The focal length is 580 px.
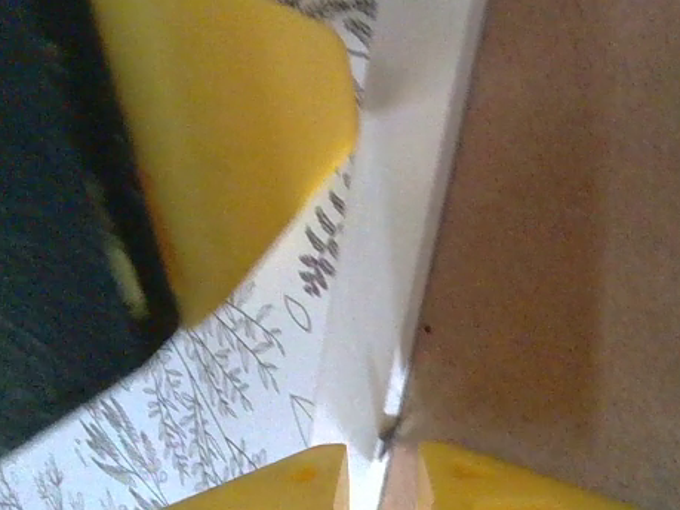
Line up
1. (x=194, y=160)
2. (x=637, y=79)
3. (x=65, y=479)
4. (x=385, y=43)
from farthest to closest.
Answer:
1. (x=65, y=479)
2. (x=385, y=43)
3. (x=637, y=79)
4. (x=194, y=160)

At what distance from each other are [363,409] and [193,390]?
0.062 m

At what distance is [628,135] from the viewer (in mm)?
76

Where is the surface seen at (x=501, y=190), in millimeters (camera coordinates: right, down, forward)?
(26, -10, 90)

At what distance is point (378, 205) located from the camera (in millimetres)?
107

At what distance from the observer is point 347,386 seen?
0.121 meters

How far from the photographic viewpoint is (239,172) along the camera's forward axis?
2.27 inches

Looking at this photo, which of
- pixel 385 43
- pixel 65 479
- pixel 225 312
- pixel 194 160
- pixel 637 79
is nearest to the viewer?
pixel 194 160

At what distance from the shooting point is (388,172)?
10.4 centimetres

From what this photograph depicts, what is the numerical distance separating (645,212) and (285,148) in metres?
0.050

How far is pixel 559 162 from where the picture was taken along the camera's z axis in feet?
0.273

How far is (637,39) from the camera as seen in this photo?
7.3 centimetres

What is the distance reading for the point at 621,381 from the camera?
8.3 centimetres

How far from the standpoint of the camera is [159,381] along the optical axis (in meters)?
0.174

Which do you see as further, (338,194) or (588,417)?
(338,194)

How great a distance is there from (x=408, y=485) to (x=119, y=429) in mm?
120

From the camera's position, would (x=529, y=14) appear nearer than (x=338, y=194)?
Yes

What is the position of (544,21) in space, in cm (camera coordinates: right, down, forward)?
(2.9, -3.4, 8.1)

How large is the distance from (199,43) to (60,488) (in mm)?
248

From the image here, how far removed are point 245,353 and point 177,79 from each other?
100 millimetres

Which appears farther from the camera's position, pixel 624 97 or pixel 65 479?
pixel 65 479

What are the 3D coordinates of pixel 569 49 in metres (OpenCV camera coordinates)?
(0.032, -0.029, 0.079)
